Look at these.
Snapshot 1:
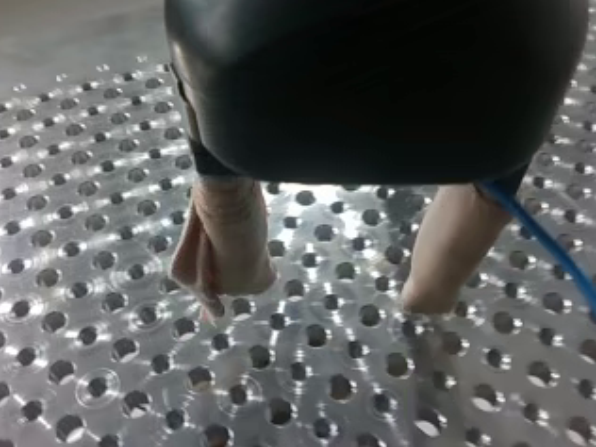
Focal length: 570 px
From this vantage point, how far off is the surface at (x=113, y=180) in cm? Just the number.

24.1

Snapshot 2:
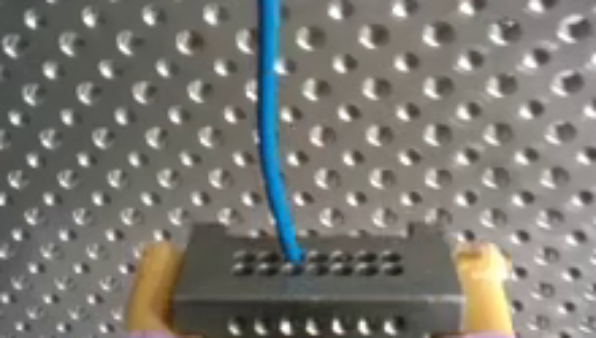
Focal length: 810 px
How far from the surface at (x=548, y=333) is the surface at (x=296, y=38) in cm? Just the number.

17.1

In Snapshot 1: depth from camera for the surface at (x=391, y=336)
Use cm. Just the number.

18.8

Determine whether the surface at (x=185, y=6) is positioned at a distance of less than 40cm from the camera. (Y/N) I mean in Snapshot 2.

Y

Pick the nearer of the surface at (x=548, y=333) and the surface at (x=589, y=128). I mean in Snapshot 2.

surface at (x=589, y=128)

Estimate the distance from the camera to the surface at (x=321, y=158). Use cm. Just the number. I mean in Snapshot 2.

29.1

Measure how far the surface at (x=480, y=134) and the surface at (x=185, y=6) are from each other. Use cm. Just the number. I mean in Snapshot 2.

10.6

